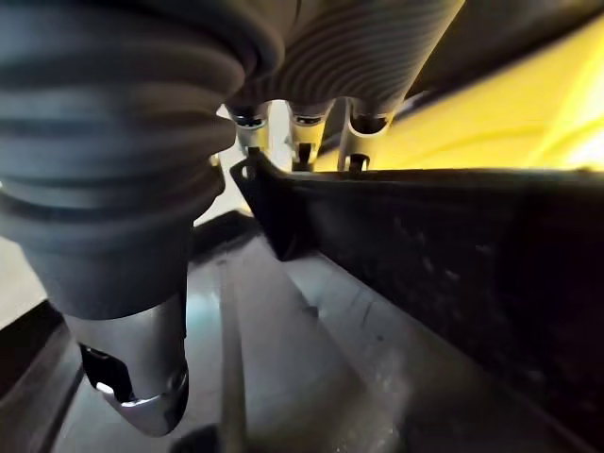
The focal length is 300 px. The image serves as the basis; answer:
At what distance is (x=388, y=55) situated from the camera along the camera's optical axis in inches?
3.03

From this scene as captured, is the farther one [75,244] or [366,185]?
[366,185]

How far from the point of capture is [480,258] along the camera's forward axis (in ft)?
0.198

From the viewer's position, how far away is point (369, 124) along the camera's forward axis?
0.393ft

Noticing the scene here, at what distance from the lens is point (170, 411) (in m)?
0.089

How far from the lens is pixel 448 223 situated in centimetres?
6.4

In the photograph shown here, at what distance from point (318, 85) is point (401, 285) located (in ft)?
0.205

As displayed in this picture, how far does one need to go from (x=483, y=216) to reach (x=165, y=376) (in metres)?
0.086

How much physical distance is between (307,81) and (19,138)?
2.64 inches

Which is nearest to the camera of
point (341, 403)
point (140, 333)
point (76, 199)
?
point (76, 199)

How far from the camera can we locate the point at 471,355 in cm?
7.4

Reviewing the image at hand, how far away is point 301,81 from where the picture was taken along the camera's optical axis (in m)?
0.084

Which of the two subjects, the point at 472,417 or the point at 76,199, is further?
the point at 472,417

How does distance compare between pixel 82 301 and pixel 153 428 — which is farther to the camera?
pixel 153 428

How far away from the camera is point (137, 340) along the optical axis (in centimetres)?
7.3

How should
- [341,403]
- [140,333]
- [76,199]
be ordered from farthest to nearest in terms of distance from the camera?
[341,403]
[140,333]
[76,199]

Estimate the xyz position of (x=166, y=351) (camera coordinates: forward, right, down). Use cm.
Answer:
(7.9, -3.2, 2.9)

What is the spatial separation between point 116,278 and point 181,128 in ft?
0.110

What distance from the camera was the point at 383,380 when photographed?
0.096 meters

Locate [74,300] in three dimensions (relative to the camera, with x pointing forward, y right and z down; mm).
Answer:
(63, -45, 13)

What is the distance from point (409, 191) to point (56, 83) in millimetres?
67

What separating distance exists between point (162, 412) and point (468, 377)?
8.9cm

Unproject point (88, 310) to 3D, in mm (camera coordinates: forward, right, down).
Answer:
(65, -43, 15)
